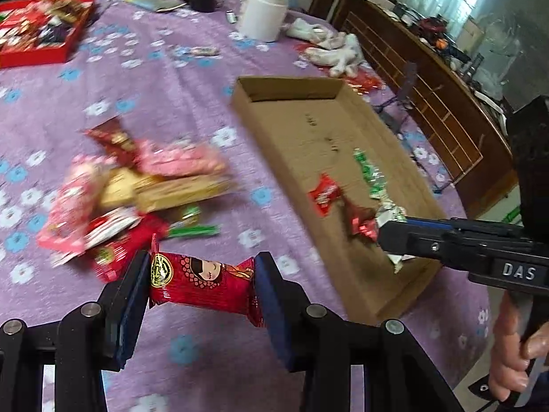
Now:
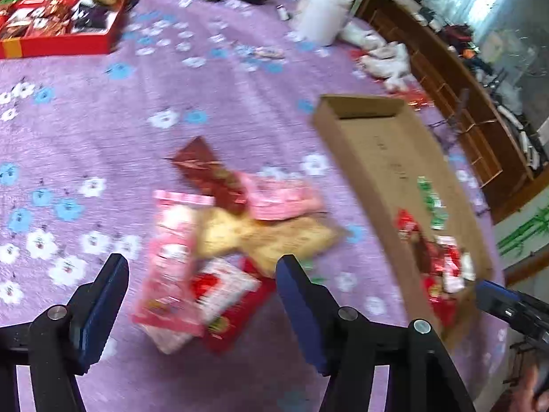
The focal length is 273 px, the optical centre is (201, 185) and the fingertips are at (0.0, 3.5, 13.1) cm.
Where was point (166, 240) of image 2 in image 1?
[69, 185]
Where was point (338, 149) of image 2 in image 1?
[250, 124]
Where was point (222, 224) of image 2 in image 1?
[123, 180]
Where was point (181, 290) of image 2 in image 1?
[72, 218]
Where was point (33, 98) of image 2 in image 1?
[5, 98]
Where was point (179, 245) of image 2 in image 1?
[77, 187]
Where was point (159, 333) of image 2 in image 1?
[51, 254]
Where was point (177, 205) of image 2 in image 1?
[84, 164]
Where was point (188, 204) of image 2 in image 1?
[93, 163]
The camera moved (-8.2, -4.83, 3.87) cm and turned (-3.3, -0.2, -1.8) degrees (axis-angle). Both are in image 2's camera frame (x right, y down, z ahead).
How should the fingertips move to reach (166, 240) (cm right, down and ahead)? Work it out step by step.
In image 1: (69, 185)
Lens distortion: too large to triangulate
Depth by eye ≈ 16.1 cm
Right of the camera = (x - centre x) · depth / focal length = (166 - 201) · 16.1 / 273 = -2.1 cm
Down from the camera = (y - centre y) · depth / focal length = (240 - 185) · 16.1 / 273 = 3.2 cm
From the fingertips = (right, down, depth) - fingertips = (-2.1, 3.2, 16.1) - (0.0, 3.5, 13.1) = (-2.1, -0.3, 3.0) cm
Would the fingertips close on that exact spot? no
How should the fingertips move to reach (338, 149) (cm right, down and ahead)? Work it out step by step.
In image 1: (250, 124)
Lens distortion: too large to triangulate
Depth by eye ≈ 25.3 cm
Right of the camera ≈ 14.0 cm
Down from the camera ≈ -3.7 cm
From the fingertips = (right, down, depth) - fingertips = (14.0, -3.7, 25.3) - (0.0, 3.5, 13.1) = (14.0, -7.2, 12.2) cm
Would the fingertips close on that exact spot? no
